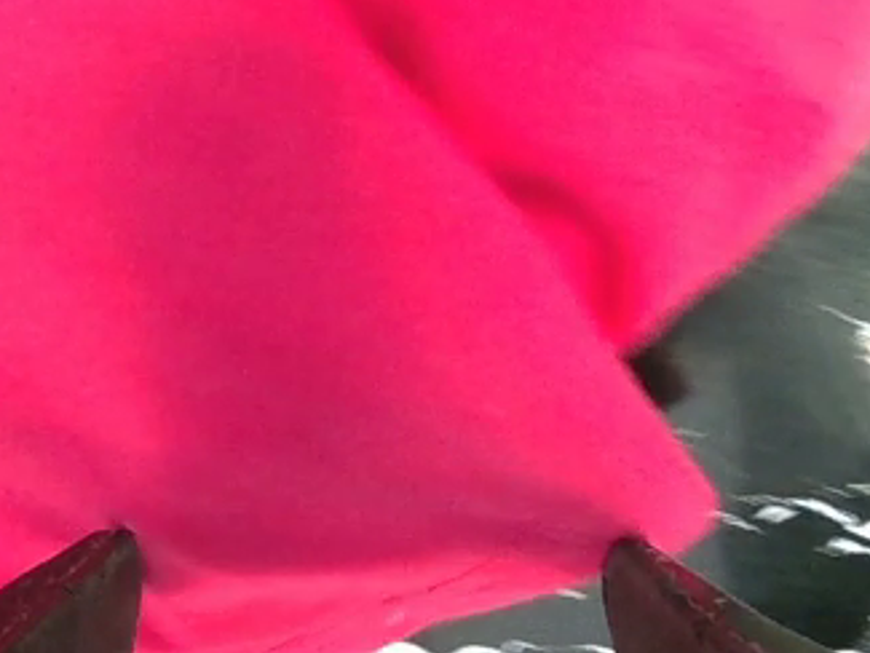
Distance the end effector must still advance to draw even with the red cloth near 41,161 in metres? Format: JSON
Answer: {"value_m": 0.021}
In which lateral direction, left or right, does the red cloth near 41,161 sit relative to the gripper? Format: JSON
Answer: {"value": "left"}
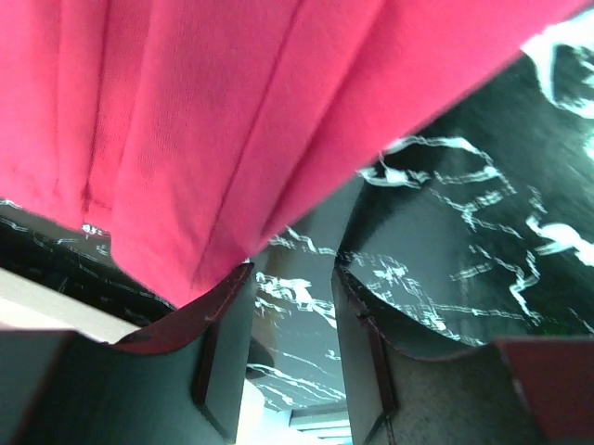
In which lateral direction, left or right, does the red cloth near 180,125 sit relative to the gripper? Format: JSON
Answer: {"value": "left"}
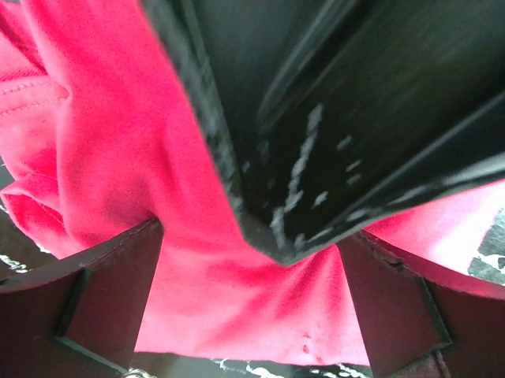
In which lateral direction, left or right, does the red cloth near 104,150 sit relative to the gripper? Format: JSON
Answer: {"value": "left"}
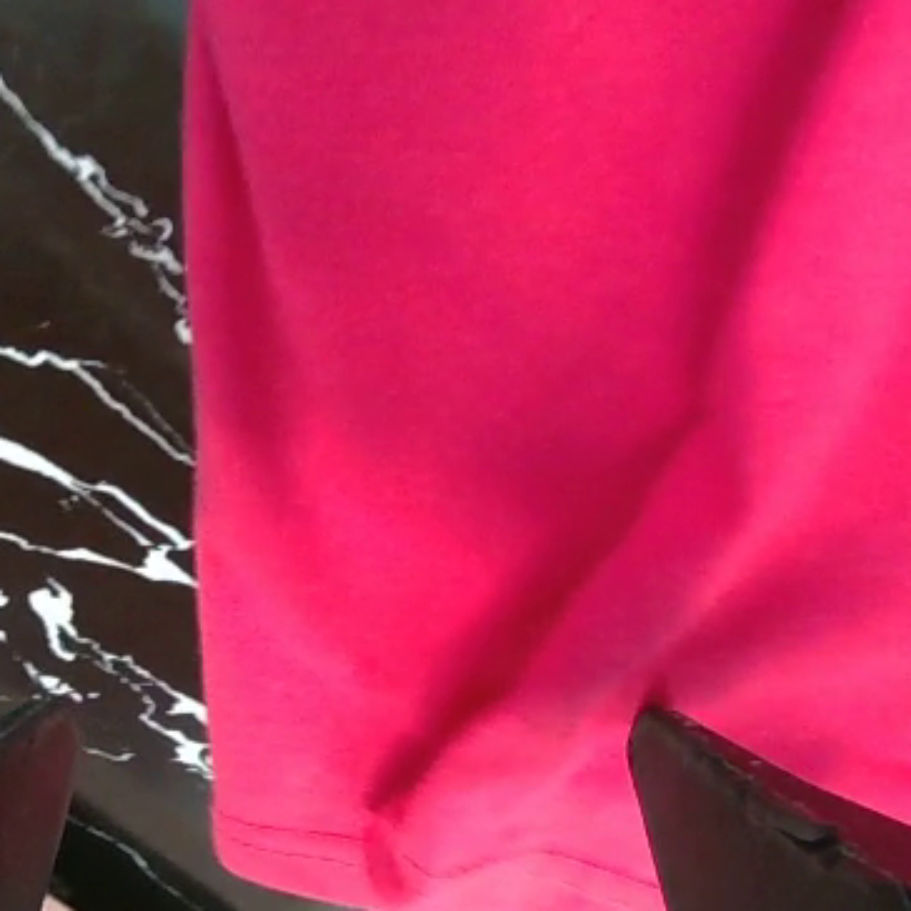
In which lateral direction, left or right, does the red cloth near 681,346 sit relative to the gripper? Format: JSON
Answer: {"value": "right"}
